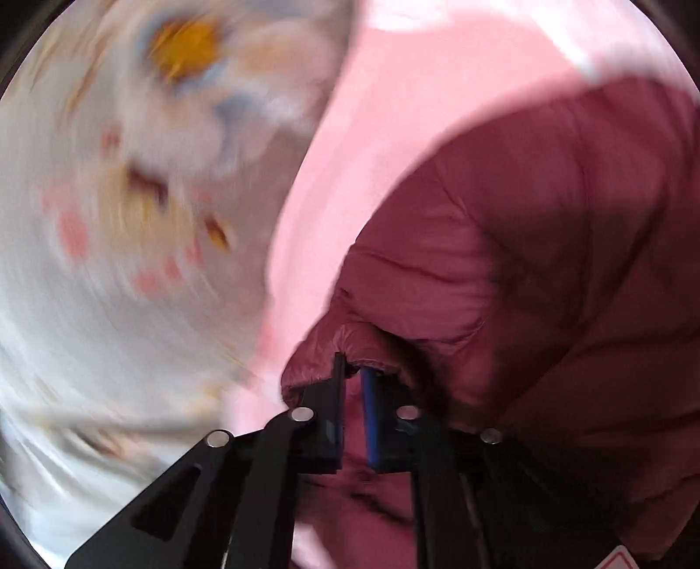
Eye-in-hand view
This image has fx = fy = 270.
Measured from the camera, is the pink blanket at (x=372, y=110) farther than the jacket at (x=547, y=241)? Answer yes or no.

yes

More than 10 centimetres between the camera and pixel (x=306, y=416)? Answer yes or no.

no

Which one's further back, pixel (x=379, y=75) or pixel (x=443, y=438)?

pixel (x=379, y=75)

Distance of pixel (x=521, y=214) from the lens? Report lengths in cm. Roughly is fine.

8 centimetres

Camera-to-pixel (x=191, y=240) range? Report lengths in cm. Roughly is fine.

23 centimetres

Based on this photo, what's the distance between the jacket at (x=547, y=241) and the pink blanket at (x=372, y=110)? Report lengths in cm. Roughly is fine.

15 centimetres

